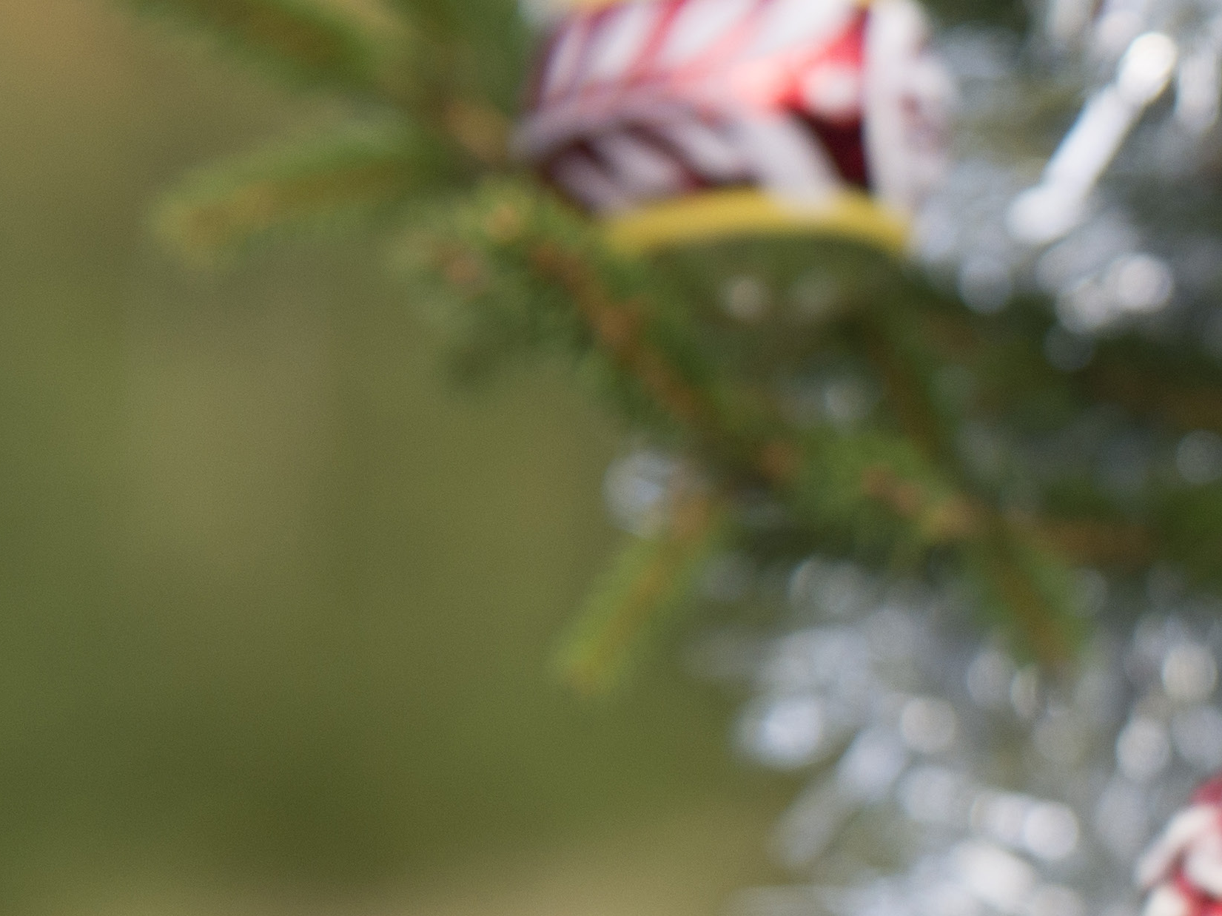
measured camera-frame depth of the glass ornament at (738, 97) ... 38 cm
